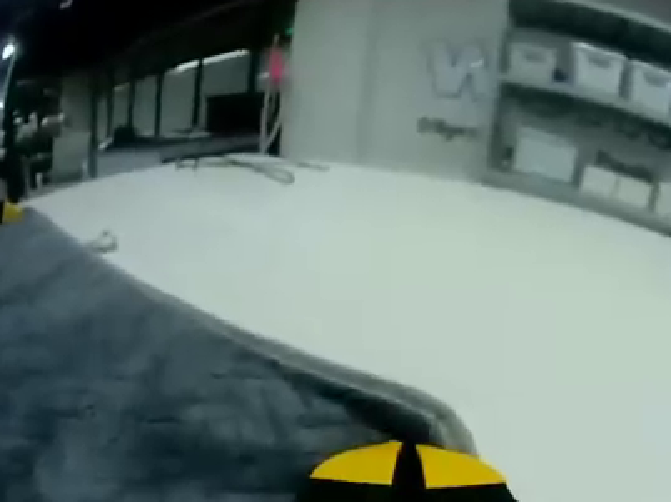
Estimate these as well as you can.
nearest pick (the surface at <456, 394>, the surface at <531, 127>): The surface at <456, 394>.
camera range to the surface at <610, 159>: 181.0 centimeters.
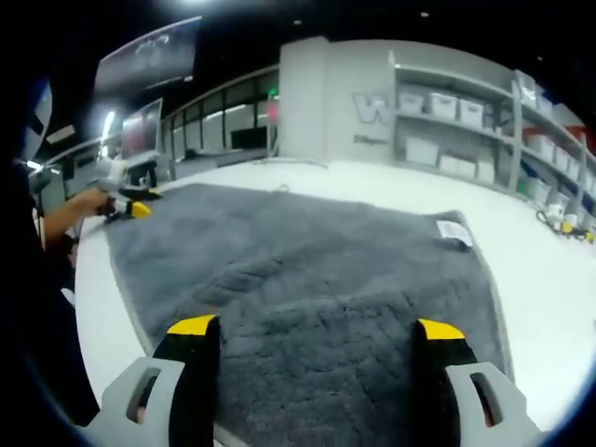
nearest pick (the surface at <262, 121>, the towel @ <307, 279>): The towel @ <307, 279>.
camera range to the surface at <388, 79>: 191.3 centimeters.
